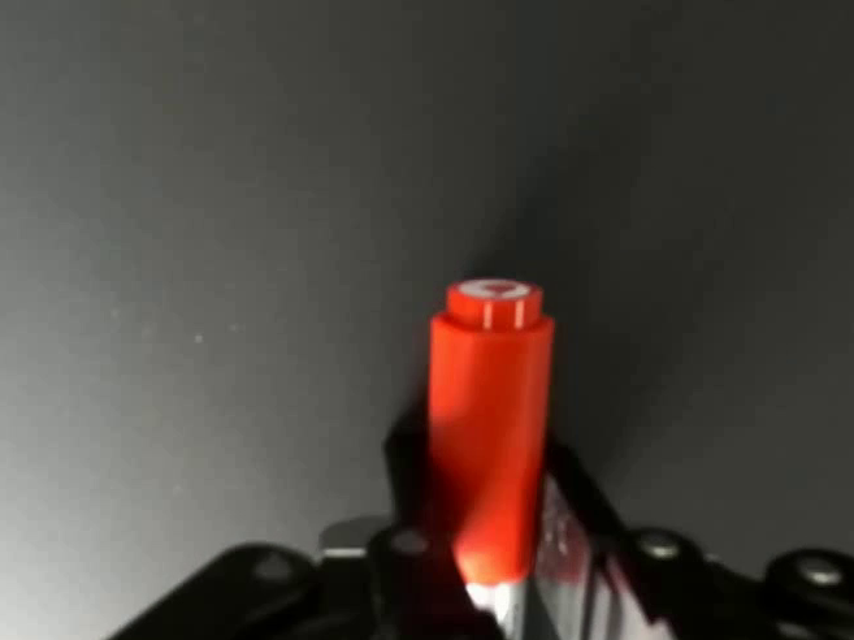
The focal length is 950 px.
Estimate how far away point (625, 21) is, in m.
0.15
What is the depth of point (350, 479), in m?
0.17
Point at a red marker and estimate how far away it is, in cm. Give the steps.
Pixel: (490, 332)
Opposite edges: (479, 584), (495, 280)
Apparent size = √((495 - 479)² + (584 - 280)²) = 304 px
True size ≈ 5.1 cm
Depth = focal length × true size / apparent size = 950 × 5.1 / 304 = 15.9 cm
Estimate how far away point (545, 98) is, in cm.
15.1
